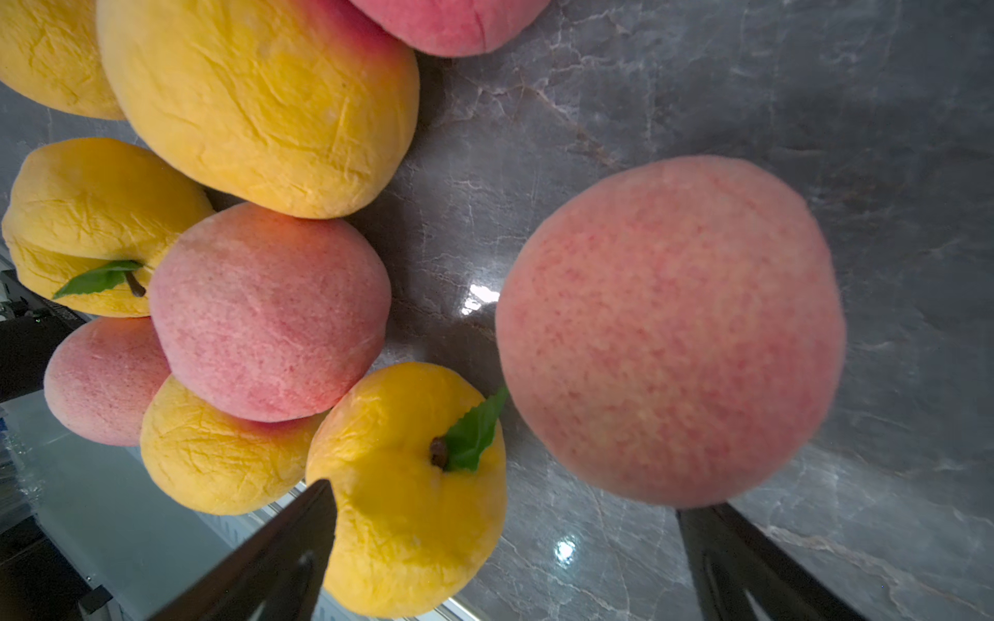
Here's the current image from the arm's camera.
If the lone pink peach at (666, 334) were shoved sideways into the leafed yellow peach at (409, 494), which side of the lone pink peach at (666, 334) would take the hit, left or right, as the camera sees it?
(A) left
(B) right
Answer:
(A) left
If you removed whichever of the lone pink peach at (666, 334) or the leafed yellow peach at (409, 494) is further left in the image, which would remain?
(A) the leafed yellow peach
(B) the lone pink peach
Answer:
(B) the lone pink peach
